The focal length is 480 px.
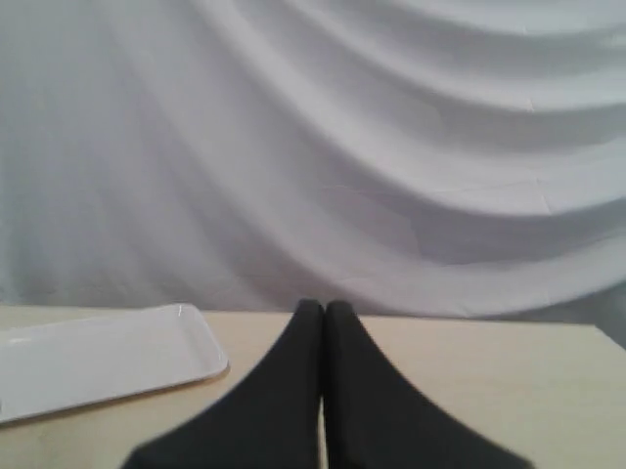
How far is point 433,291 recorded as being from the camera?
4.395ft

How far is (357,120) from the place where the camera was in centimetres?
123.1

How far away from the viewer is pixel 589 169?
1283mm

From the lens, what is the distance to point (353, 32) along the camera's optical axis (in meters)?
1.178

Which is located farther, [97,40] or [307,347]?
[97,40]

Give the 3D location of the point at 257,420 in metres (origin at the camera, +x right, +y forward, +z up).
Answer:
(-0.007, 0.065, -0.028)

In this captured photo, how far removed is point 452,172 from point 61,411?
103.8cm

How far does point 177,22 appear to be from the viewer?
114.5 centimetres

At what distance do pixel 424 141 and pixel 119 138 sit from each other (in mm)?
776

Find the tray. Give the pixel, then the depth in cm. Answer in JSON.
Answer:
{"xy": [98, 362], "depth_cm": 57.2}

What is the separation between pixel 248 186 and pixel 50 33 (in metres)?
0.578

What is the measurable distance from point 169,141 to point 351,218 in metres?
0.507

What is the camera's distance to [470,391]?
56.0 cm

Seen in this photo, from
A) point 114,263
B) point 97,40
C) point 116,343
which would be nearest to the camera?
point 116,343

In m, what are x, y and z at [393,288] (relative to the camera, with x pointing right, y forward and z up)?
(0.225, 1.326, -0.203)

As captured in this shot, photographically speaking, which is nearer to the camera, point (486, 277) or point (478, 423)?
point (478, 423)

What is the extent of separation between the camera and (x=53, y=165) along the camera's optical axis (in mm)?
1233

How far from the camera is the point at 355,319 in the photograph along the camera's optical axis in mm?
106
